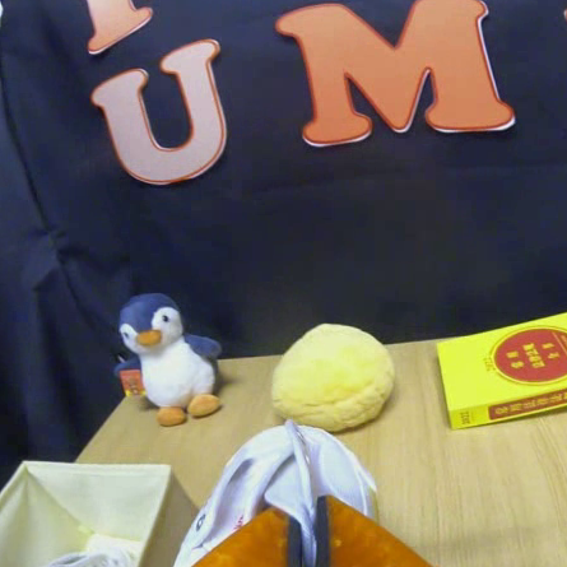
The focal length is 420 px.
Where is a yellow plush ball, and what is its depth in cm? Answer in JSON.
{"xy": [334, 376], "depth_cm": 49.3}
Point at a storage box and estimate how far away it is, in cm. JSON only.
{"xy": [40, 517], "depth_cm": 32.3}
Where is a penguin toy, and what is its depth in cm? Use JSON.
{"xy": [167, 357], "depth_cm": 59.5}
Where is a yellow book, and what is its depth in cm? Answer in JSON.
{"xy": [537, 366], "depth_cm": 47.5}
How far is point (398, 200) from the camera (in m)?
0.656
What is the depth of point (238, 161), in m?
0.679
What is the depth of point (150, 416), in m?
0.661
